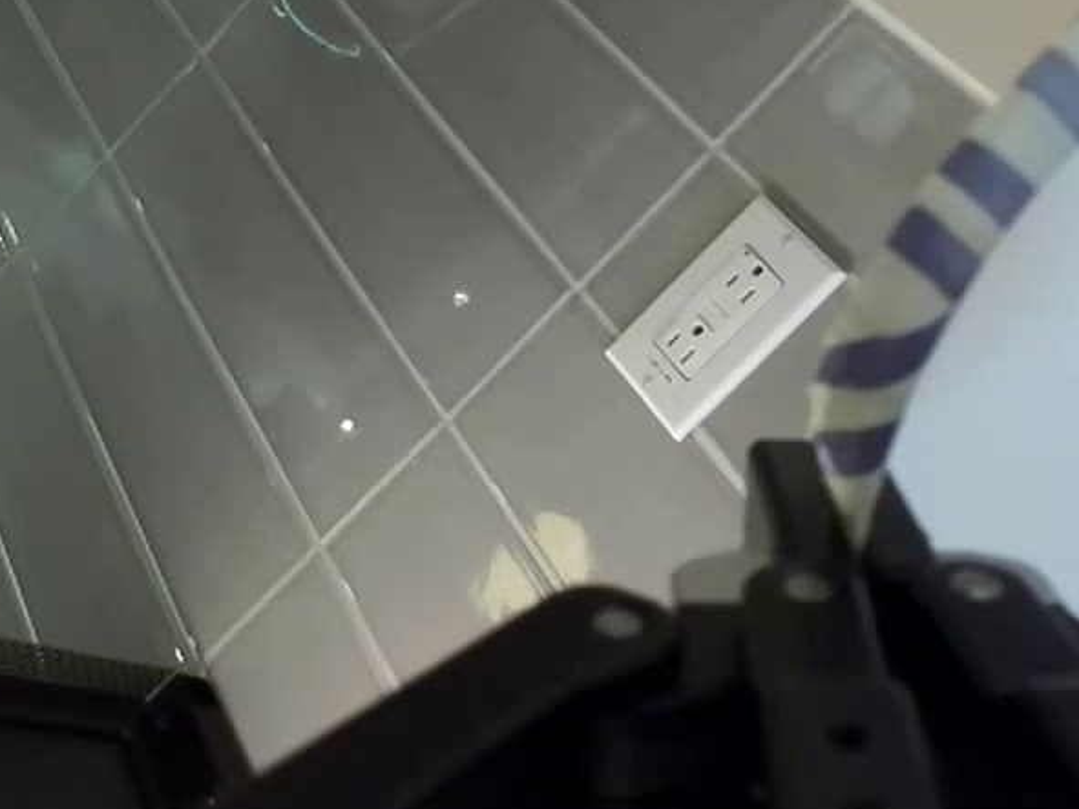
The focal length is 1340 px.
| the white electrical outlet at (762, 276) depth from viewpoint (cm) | 69.1 |
